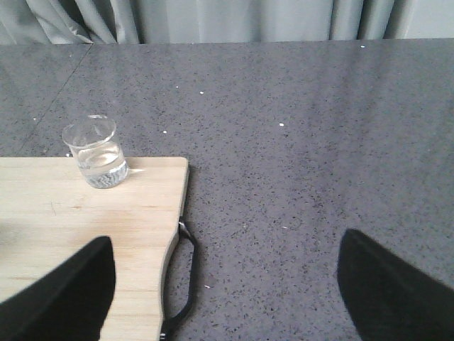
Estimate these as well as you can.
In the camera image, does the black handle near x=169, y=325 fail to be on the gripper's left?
No
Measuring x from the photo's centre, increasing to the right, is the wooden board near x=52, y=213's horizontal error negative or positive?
Negative
